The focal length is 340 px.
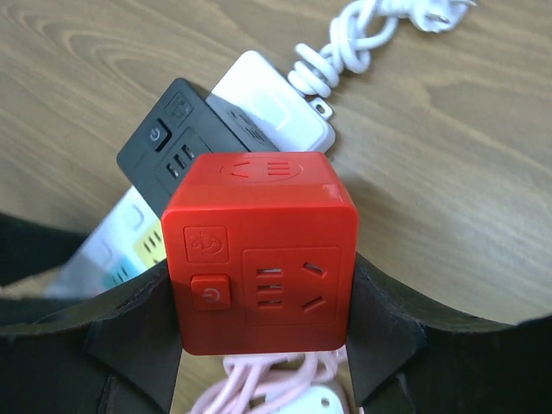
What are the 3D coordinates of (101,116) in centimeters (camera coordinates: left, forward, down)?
(15.2, 29.2, -8.0)

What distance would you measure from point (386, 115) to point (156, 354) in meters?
0.186

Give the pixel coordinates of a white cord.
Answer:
(362, 39)

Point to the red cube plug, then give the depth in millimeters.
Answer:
[263,250], 105 millimeters

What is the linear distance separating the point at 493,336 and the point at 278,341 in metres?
0.085

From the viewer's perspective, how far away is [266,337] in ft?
0.384

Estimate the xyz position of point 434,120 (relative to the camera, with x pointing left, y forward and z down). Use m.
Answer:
(-0.095, 0.206, -0.054)

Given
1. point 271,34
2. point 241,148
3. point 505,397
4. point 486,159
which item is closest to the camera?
point 505,397

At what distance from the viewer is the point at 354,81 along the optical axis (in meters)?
0.221

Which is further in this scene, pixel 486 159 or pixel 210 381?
pixel 210 381

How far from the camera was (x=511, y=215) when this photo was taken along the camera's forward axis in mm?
195

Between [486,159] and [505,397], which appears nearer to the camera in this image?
[505,397]

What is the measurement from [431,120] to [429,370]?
0.181m

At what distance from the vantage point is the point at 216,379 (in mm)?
265

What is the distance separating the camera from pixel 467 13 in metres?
0.198

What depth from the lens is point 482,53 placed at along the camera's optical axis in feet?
0.644

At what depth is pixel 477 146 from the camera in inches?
7.84

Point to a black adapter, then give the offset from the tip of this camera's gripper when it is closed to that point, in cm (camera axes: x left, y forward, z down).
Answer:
(177,147), offset (5.0, 3.8, -5.3)

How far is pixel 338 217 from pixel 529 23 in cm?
18.3

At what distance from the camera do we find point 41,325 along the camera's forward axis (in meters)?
0.071
